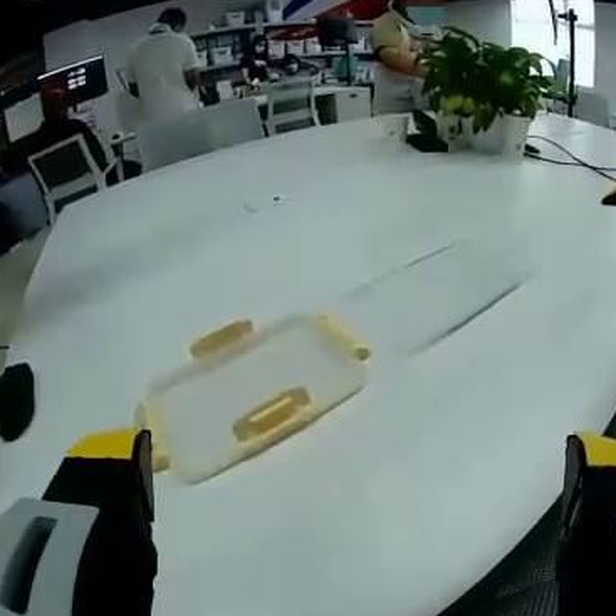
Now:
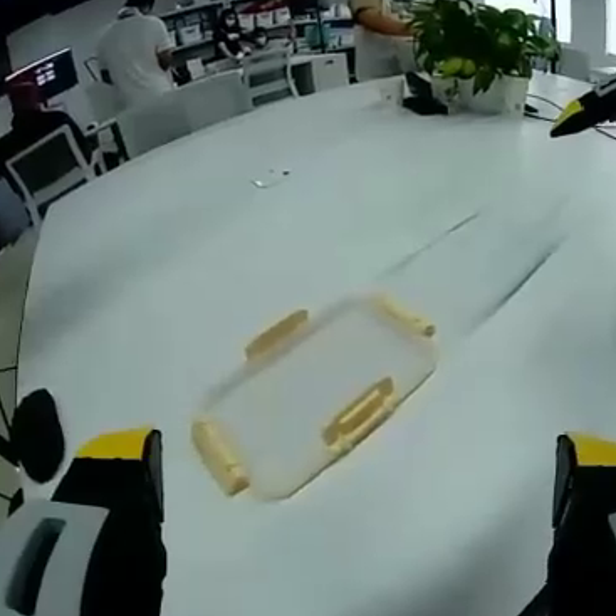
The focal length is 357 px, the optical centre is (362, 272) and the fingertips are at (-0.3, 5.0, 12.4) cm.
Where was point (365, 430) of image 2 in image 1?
[280, 433]
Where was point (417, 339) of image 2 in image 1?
[350, 361]
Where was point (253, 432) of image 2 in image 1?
[185, 421]
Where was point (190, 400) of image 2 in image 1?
[141, 387]
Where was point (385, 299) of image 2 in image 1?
[327, 320]
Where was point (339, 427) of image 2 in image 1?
[250, 425]
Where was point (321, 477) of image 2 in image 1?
[235, 469]
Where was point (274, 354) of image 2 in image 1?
[223, 358]
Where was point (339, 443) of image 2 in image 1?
[252, 441]
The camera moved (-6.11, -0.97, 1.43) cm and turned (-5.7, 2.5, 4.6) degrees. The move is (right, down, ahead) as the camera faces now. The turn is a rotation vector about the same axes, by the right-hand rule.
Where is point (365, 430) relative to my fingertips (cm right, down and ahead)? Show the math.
In image 1: (280, 433)
Lens distortion: too large to triangulate
Estimated depth ≈ 21.8 cm
Right of the camera ≈ 0.2 cm
Down from the camera ≈ 10.4 cm
Offset = (right, down, depth) - fingertips = (0.2, 10.4, 21.8) - (-0.3, 5.0, 12.4) = (0.5, 5.4, 9.4) cm
Between the fingers? no
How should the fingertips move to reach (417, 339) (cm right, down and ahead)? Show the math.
In image 1: (350, 361)
Lens distortion: small
Corrected for the turn = (350, 361) rotated by (5.7, -2.5, -4.6) degrees = (340, 326)
Shift in x = 340 - 417 = -77 px
Pixels from centre = 340 - 362 = -22 px
Depth = (focal length × move right - pixels from centre × move ahead) / shift = (357 × (-6.11) - (-22) × 1.43) / (-77) = (-2181.27 - (-31.46)) / (-77) = -2149.81 / (-77) = 27.9 cm
Right of the camera ≈ 4.4 cm
Down from the camera ≈ 5.4 cm
Offset = (right, down, depth) - fingertips = (4.4, 5.4, 27.9) - (-0.3, 5.0, 12.4) = (4.7, 0.4, 15.5) cm
Between the fingers? no
